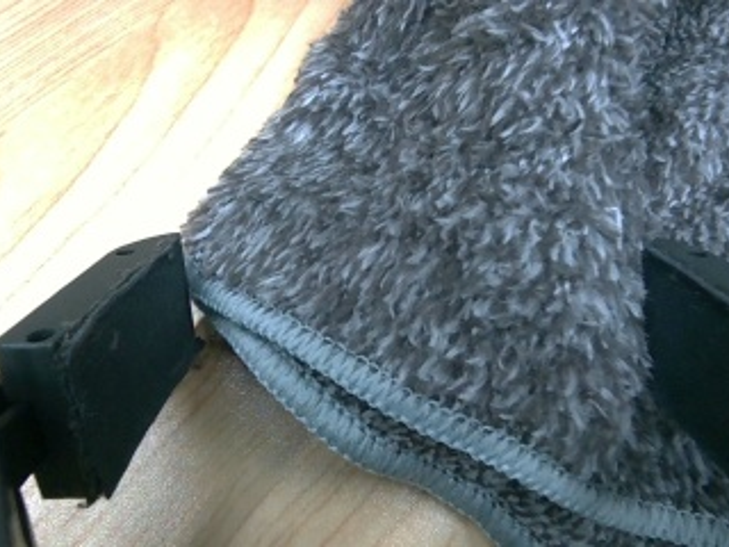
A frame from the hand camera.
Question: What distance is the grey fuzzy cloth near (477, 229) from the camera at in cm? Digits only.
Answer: 9.8

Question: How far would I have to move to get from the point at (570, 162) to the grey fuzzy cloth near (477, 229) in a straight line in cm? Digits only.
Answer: 2.4

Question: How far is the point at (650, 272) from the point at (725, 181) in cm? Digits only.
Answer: 3.9

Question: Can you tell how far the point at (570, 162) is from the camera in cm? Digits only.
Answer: 10.0

